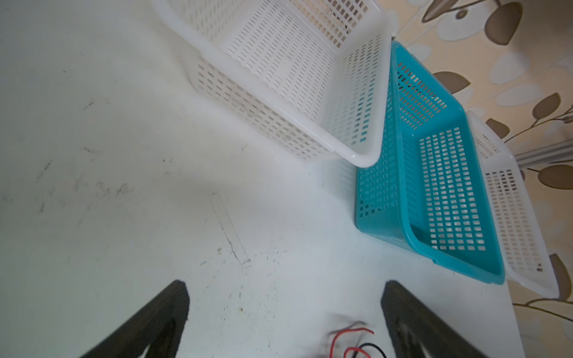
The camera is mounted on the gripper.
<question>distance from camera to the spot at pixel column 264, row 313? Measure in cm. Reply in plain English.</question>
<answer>The spot at pixel column 264, row 313 is at a depth of 22.3 centimetres.</answer>
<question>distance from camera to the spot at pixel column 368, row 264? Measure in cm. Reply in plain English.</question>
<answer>The spot at pixel column 368, row 264 is at a depth of 31.9 centimetres.</answer>
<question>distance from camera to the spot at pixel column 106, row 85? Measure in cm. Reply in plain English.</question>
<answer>The spot at pixel column 106, row 85 is at a depth of 20.9 centimetres.</answer>
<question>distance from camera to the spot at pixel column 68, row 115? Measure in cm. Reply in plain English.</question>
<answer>The spot at pixel column 68, row 115 is at a depth of 18.7 centimetres.</answer>
